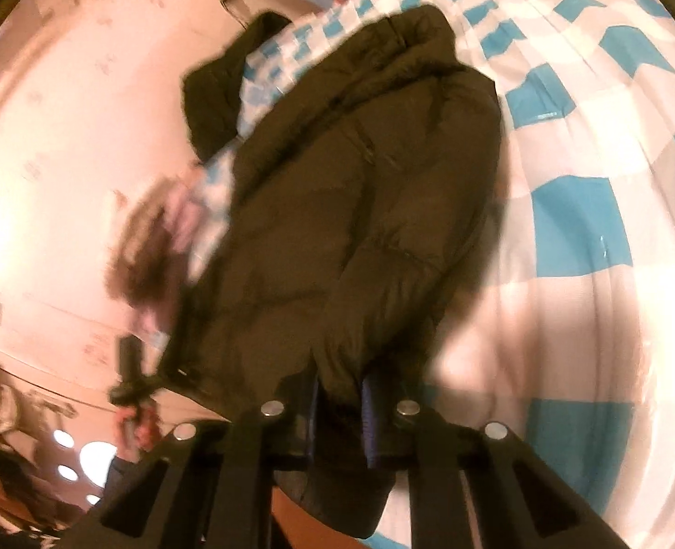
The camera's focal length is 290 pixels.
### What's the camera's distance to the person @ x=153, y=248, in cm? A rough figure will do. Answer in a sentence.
Along the camera's viewing axis, the person @ x=153, y=248 is 57 cm out.

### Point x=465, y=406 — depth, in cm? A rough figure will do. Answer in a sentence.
From where the picture was taken, point x=465, y=406 is about 12 cm away.

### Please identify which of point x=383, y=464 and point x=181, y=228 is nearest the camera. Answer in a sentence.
Measured from the camera, the closer of point x=383, y=464 and point x=181, y=228 is point x=383, y=464.

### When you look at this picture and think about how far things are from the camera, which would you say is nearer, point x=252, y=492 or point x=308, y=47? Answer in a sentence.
Between point x=252, y=492 and point x=308, y=47, the one more in the foreground is point x=252, y=492.

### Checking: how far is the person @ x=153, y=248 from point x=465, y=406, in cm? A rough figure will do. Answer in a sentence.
The straight-line distance between the person @ x=153, y=248 and point x=465, y=406 is 68 cm.

